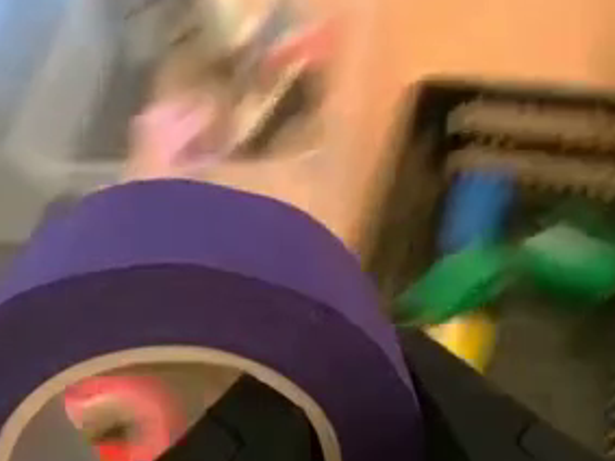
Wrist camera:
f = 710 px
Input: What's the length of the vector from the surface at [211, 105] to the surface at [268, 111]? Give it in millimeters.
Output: 37 mm.
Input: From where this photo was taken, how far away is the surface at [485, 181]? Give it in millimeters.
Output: 308 mm.
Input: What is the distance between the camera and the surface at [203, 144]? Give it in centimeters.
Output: 34.2 cm.
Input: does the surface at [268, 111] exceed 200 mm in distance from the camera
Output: Yes.
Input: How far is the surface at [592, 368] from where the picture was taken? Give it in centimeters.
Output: 28.1 cm.
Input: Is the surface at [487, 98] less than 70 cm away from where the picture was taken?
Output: Yes.
